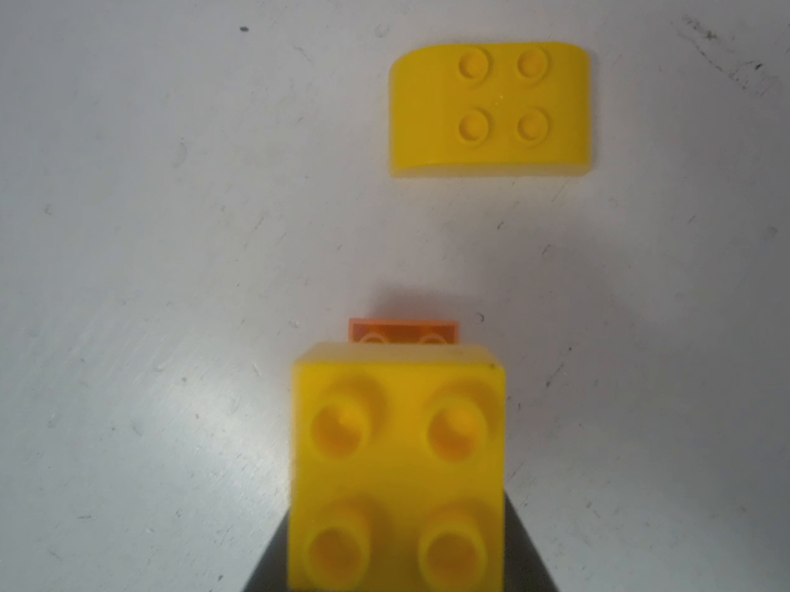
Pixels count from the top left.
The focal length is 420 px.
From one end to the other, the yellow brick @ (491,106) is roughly 6 cm.
